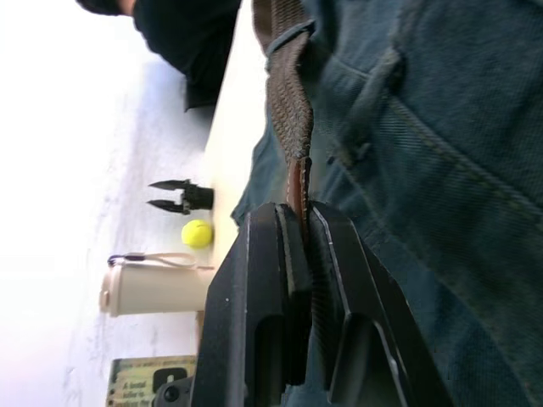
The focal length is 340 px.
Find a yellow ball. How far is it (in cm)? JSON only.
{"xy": [197, 233], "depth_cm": 70.8}
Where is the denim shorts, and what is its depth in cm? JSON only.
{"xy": [438, 135], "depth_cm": 12.3}
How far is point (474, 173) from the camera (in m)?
0.109
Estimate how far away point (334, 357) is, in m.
0.063
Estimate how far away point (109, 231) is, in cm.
73.0
